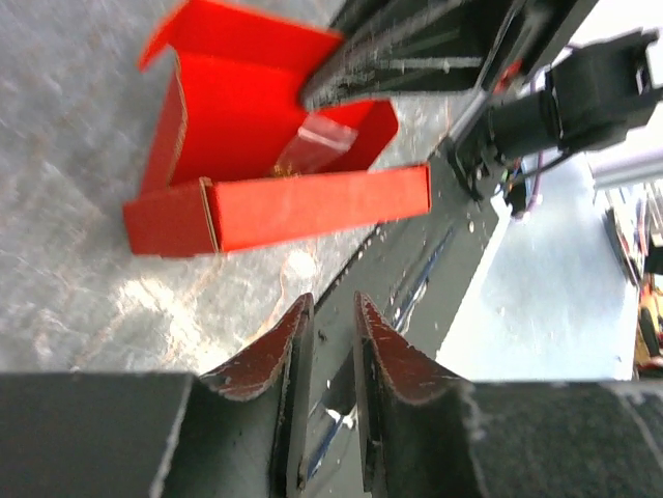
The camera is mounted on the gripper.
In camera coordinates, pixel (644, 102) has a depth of 32cm.
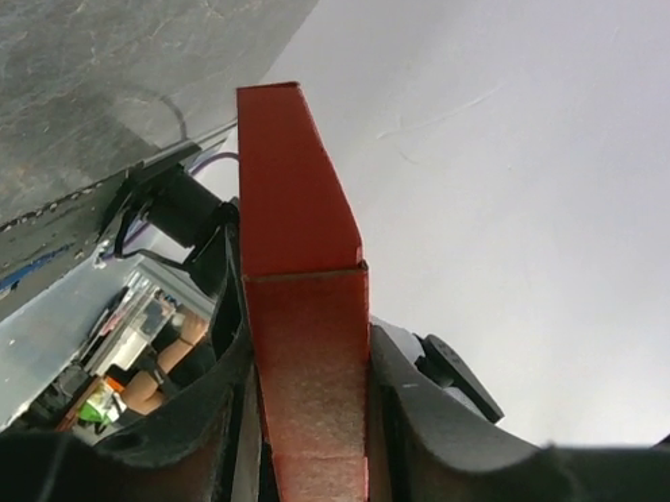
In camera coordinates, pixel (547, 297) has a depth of 87cm.
